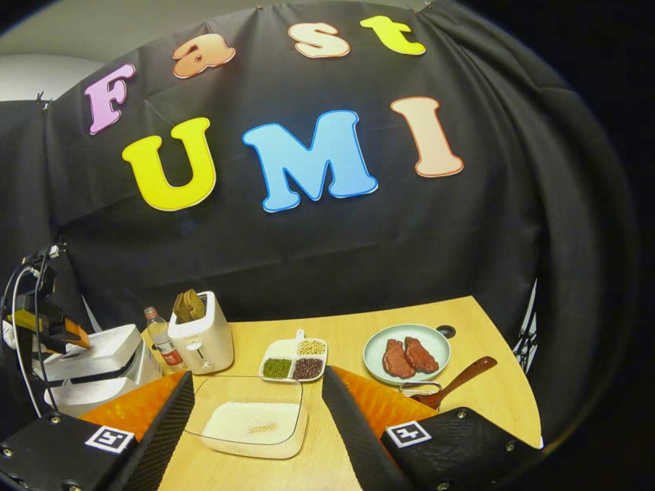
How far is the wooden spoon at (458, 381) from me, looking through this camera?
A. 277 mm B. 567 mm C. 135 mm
A

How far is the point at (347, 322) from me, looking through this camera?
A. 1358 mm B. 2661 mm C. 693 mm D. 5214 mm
C

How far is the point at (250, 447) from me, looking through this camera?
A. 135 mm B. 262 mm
B

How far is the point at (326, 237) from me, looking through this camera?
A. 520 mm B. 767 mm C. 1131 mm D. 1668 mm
B

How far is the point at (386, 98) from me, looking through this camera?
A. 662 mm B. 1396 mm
A

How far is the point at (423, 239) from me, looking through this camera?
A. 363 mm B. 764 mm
B

